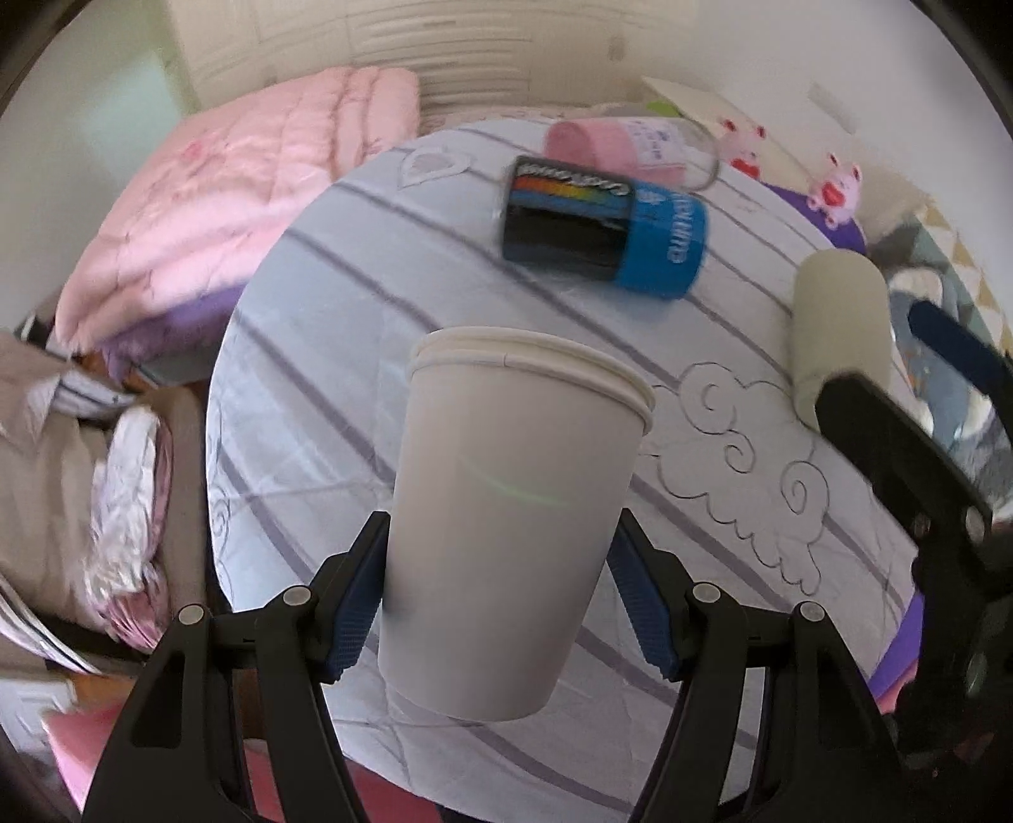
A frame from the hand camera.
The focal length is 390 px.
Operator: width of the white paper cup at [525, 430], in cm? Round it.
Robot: 6 centimeters.
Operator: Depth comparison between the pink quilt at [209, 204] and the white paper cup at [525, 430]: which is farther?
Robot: The pink quilt.
